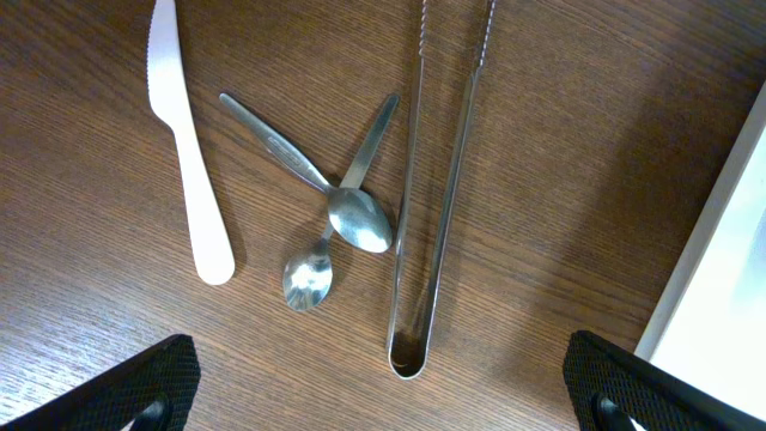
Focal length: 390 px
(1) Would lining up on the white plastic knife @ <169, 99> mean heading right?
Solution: no
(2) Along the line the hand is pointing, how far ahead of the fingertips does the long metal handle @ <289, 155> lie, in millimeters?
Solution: 151 millimeters
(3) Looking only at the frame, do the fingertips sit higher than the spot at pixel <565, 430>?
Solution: yes
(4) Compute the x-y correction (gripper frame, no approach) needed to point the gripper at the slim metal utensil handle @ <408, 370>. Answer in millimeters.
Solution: right: 15 millimeters; down: 110 millimeters
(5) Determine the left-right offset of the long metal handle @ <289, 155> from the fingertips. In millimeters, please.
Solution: left: 55 millimeters
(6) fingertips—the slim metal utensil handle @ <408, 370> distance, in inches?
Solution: 5.8 inches
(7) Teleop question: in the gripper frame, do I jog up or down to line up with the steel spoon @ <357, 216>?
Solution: down
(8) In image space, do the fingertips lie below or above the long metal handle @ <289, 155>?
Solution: below
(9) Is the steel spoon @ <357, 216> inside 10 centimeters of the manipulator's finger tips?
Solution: no
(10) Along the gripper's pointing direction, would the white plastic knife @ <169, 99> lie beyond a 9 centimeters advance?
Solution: yes
